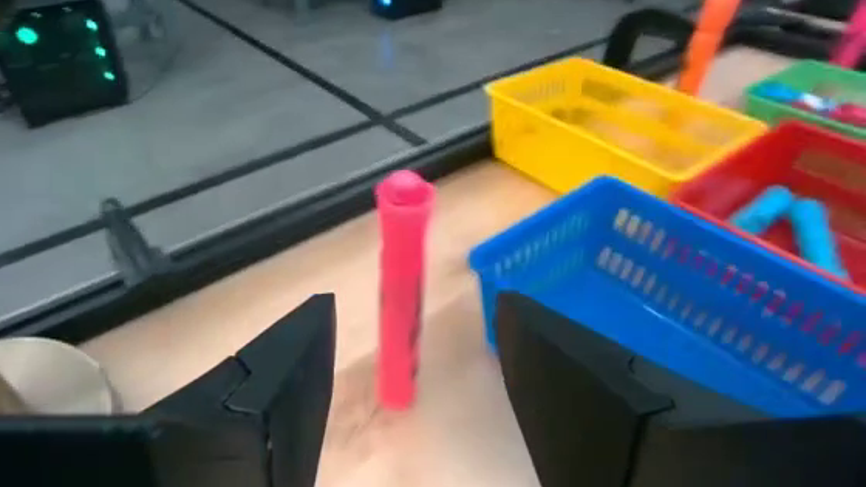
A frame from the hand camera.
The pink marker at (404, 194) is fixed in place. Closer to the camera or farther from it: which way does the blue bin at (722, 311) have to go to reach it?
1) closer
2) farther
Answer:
1
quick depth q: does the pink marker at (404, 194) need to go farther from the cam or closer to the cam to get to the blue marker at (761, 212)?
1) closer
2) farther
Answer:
2
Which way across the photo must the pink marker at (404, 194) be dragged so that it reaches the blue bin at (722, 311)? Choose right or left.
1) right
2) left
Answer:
1
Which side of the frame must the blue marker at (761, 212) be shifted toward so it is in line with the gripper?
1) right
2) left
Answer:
2
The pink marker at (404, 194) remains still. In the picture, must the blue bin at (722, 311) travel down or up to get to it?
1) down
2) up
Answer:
2
